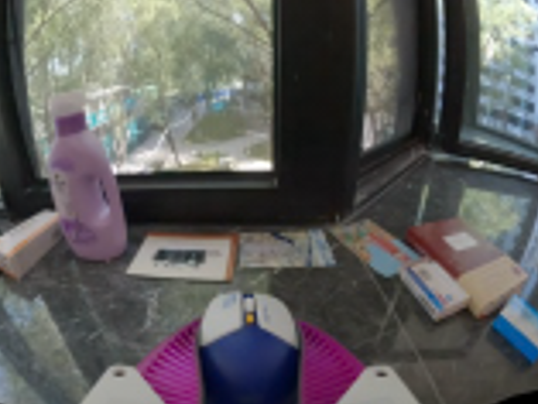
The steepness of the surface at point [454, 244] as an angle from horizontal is 1°.
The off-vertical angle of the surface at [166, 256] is 89°.
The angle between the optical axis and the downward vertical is 64°.
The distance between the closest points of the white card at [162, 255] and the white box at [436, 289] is 0.25m.
